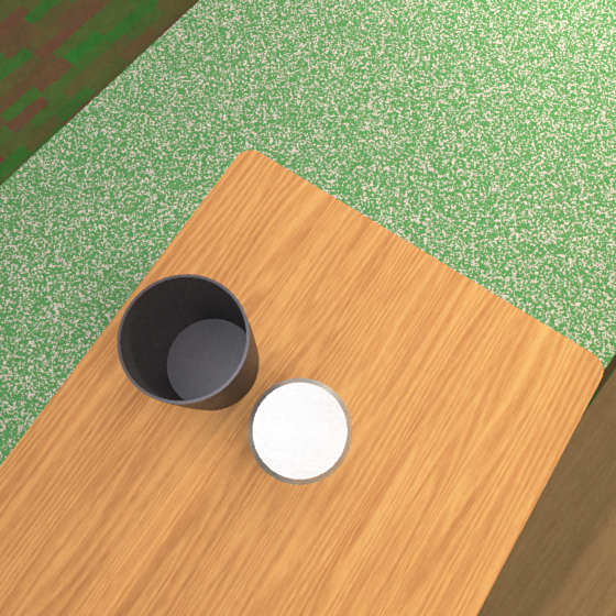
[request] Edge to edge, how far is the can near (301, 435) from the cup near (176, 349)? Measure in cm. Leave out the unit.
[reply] 2.0
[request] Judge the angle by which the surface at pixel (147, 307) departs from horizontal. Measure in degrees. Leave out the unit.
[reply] 89
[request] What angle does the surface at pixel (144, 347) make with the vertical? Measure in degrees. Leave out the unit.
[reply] 1
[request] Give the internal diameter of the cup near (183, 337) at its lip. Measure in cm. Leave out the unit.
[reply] 8.8
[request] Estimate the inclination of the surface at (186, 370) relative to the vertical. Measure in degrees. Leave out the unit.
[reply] 90
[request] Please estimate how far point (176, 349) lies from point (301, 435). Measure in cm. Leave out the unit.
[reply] 17.6
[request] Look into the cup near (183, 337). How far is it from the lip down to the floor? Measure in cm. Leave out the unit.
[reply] 12.2
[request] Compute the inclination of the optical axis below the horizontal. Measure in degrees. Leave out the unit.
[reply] 76
